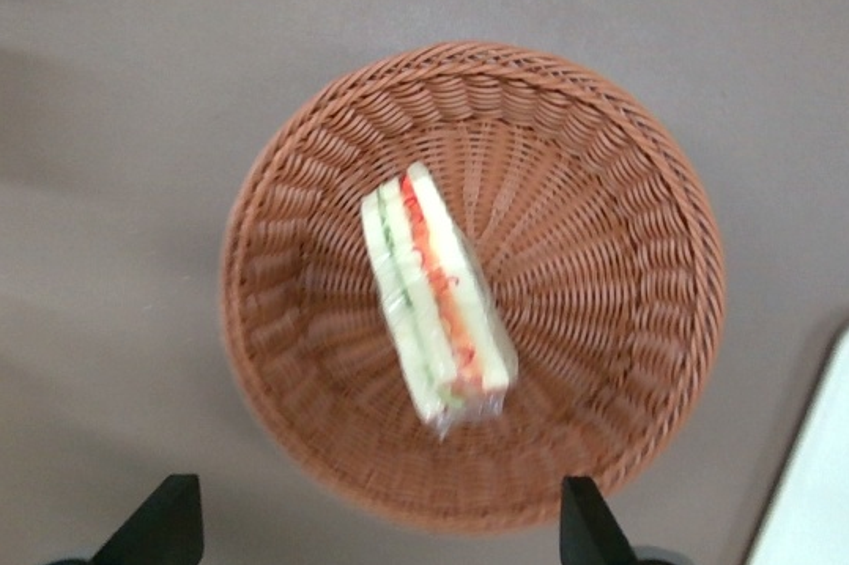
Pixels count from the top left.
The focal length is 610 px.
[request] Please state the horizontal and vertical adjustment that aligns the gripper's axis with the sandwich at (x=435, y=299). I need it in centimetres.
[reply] right 1.5 centimetres / up 2.3 centimetres
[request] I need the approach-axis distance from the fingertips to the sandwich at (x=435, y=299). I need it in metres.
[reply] 0.151 metres
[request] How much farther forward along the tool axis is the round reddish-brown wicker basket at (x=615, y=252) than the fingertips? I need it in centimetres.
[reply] 23.1 centimetres
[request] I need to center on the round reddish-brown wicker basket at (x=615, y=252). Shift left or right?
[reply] right
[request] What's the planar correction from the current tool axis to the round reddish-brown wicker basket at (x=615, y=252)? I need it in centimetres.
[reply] right 13.0 centimetres / up 3.8 centimetres
